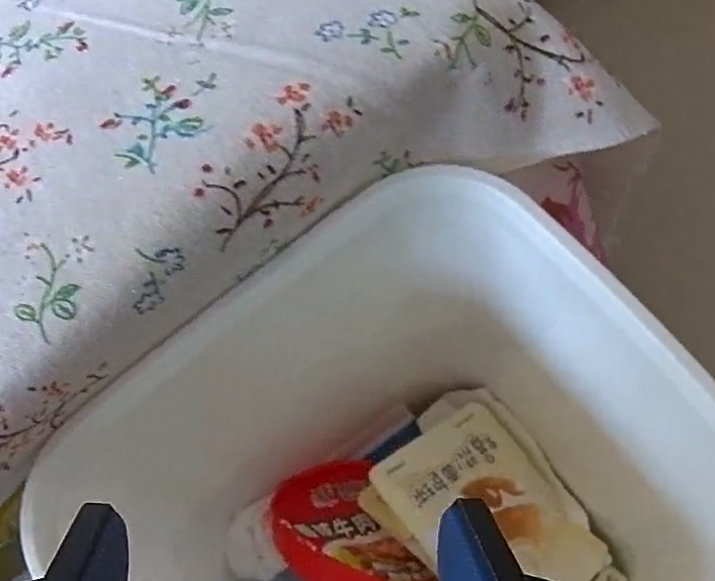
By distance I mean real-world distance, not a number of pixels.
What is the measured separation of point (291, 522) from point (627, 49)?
0.521 meters

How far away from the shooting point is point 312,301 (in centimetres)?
26.4

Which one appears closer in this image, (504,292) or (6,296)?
(6,296)

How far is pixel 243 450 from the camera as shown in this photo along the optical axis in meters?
0.314

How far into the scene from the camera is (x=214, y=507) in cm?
33.7

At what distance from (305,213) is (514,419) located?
0.679 feet

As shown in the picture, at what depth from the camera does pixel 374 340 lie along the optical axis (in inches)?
12.47

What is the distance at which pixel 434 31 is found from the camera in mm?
219

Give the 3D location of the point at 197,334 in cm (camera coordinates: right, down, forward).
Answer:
(-5.7, 1.6, 23.9)

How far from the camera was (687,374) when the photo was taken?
0.664 feet

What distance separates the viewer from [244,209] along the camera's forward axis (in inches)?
8.26

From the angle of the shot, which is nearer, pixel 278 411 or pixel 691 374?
pixel 691 374

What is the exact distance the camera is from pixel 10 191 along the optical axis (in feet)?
0.701

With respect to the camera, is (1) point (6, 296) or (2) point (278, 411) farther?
(2) point (278, 411)

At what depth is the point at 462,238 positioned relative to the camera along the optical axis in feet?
0.887

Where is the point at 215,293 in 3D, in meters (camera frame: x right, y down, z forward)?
(-0.049, 0.001, 0.232)

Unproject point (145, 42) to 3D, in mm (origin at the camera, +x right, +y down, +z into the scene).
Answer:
(-77, -93, 232)

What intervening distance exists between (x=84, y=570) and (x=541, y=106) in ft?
0.723

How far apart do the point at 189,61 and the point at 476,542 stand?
18.9cm

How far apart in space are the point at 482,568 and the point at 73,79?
8.65 inches

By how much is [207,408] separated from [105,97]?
0.420ft
